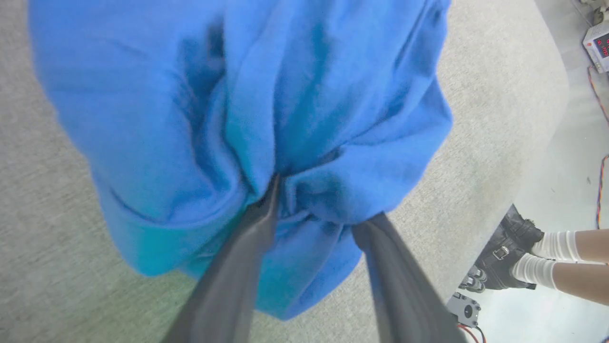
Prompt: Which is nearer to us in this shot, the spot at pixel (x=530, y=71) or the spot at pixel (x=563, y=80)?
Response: The spot at pixel (x=530, y=71)

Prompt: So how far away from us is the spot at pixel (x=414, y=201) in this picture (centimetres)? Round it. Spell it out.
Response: Eighteen centimetres

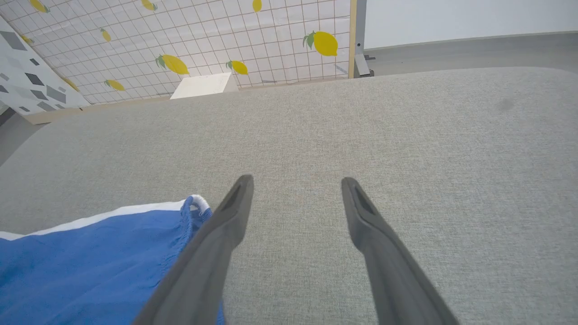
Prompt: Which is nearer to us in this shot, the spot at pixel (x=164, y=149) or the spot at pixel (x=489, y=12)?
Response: The spot at pixel (x=164, y=149)

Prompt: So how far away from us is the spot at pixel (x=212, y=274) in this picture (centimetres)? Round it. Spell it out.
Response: Seven centimetres

